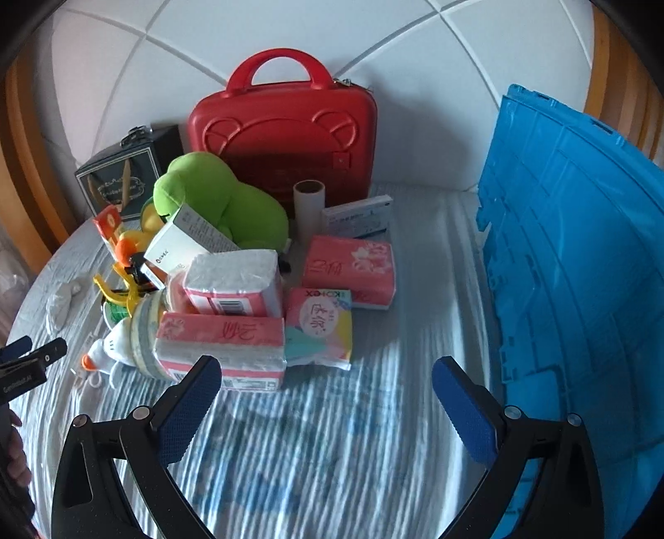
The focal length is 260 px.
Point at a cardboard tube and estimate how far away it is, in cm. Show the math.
Location: (309, 203)
Opposite edges: (294, 211), (324, 209)
Size in the image = sqrt((324 - 294)^2 + (211 - 209)^2) = 30 px
True size: about 4.3 cm
Depth = focal length * true size / size in the image = 260 * 4.3 / 30 = 37.3 cm
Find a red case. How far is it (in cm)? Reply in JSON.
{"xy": [286, 137], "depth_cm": 31.7}
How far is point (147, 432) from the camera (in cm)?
5.4
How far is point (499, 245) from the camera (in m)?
0.257
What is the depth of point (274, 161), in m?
0.343
